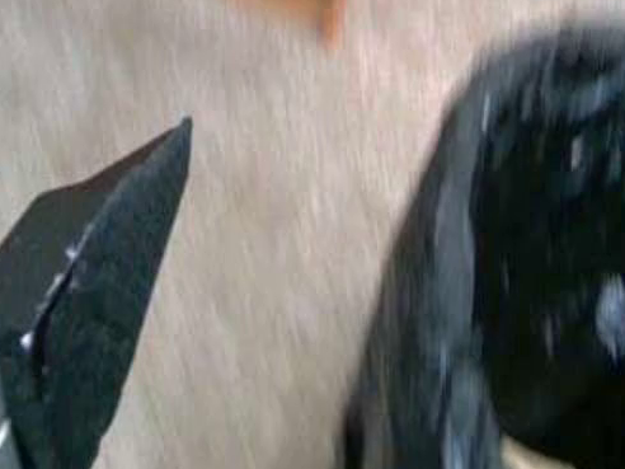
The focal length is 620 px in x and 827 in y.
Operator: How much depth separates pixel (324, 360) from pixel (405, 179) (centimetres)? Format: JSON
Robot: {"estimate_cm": 9}
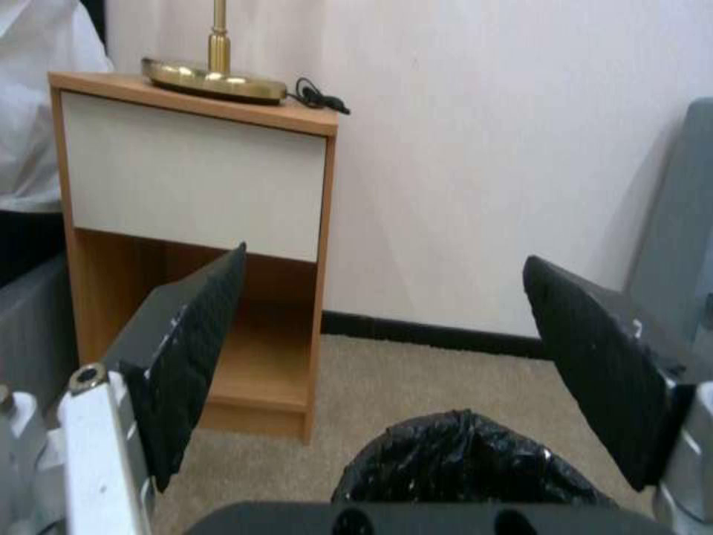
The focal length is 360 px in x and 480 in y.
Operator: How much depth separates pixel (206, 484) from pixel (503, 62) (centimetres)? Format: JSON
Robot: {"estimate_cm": 25}
